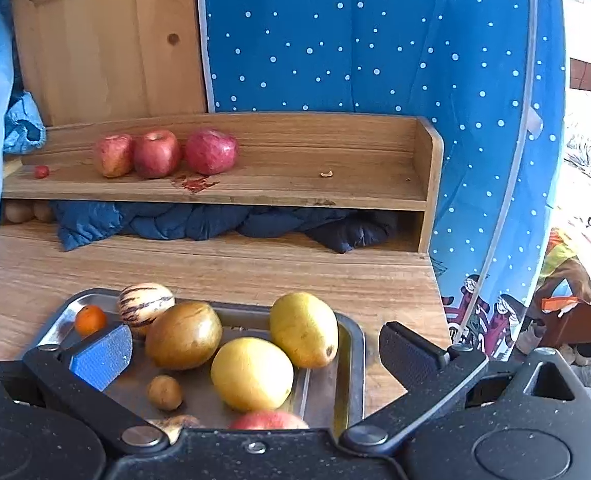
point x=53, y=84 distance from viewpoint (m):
0.510
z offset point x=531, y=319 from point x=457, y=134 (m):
0.661
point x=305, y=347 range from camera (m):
0.278
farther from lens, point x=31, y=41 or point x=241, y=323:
point x=31, y=41
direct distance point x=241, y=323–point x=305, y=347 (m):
0.089
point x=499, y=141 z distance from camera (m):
0.422
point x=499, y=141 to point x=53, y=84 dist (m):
0.679
